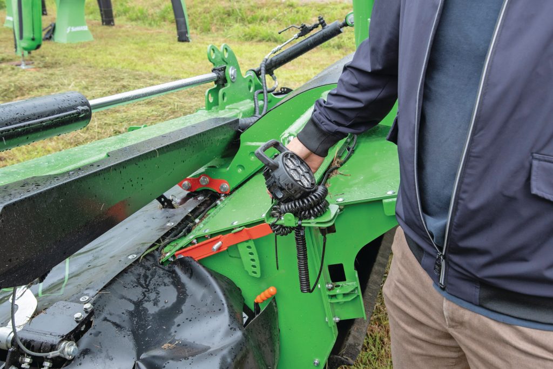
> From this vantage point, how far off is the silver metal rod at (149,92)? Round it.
268 centimeters
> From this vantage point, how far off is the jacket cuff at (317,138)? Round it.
198 centimeters
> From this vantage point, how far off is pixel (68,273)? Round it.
225 centimeters
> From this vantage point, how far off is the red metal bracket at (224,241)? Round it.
227 centimeters
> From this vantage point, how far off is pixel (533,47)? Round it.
147 centimeters
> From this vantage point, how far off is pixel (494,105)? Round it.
151 centimeters
